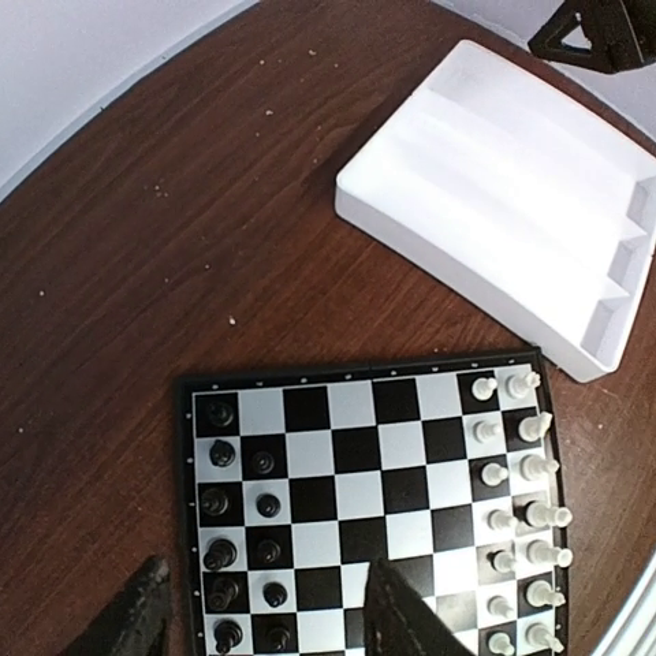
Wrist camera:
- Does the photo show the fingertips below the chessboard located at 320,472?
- Yes.
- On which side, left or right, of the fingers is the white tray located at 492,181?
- right
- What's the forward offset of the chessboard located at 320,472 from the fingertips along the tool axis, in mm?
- 178 millimeters.
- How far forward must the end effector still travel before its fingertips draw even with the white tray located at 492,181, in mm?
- The white tray located at 492,181 is 346 millimeters ahead.
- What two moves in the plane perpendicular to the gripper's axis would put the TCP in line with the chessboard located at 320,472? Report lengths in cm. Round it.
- Move the gripper 4 centimeters to the right and 12 centimeters down.
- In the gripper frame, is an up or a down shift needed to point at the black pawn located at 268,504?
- For pointing at the black pawn located at 268,504, the required vertical shift in the gripper frame is down.
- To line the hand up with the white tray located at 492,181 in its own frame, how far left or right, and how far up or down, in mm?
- To center the white tray located at 492,181 on the tool axis, the gripper moves 211 millimeters to the right and 68 millimeters up.
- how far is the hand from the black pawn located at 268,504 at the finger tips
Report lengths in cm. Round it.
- That's about 21 centimeters.
